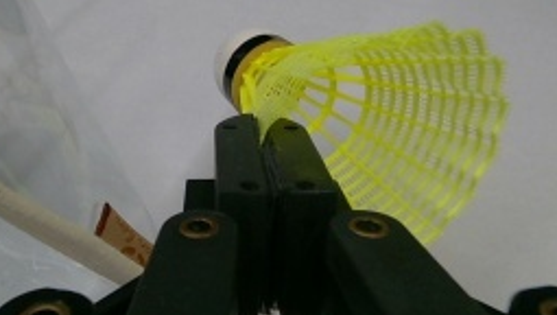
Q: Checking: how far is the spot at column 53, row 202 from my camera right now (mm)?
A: 189 mm
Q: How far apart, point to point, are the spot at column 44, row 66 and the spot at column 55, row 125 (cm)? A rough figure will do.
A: 5 cm
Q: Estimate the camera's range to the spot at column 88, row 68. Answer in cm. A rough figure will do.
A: 24 cm
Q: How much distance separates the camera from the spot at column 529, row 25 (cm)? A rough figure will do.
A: 23 cm
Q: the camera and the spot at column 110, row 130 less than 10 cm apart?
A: nope
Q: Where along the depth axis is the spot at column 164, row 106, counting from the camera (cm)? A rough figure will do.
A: 22 cm
